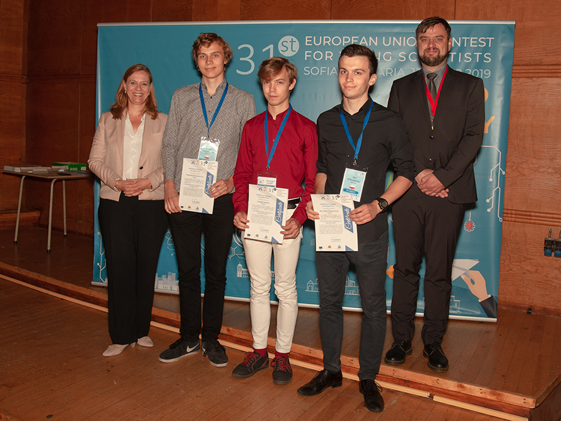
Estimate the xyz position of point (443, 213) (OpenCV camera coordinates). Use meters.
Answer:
(0.91, 0.01, 2.63)

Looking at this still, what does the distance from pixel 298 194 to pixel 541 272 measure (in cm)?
229

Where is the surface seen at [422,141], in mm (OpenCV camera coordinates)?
(790, -383, 2629)

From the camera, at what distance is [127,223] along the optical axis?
114 inches

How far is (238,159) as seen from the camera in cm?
264

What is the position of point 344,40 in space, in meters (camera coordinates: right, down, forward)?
(0.46, -1.22, 3.41)

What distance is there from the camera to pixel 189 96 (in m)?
2.76

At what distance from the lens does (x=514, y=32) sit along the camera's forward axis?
3.38 metres

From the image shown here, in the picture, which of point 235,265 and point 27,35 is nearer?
point 235,265

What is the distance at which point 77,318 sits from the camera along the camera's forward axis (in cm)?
373

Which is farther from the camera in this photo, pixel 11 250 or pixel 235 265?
pixel 11 250

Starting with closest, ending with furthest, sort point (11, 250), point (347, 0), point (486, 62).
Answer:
point (486, 62)
point (347, 0)
point (11, 250)

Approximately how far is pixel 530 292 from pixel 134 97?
3.22 metres

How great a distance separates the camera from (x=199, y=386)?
8.88 ft

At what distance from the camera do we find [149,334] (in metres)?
3.49

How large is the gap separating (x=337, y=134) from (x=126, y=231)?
4.67 feet

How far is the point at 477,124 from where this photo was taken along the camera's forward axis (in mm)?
2589

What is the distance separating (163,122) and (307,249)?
1.43 m

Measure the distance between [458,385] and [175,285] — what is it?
2296mm

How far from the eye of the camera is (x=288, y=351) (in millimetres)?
2719

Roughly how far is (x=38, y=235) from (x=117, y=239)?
3568 millimetres

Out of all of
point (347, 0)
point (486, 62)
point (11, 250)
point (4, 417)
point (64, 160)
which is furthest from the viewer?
point (64, 160)

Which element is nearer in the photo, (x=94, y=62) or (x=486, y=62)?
(x=486, y=62)
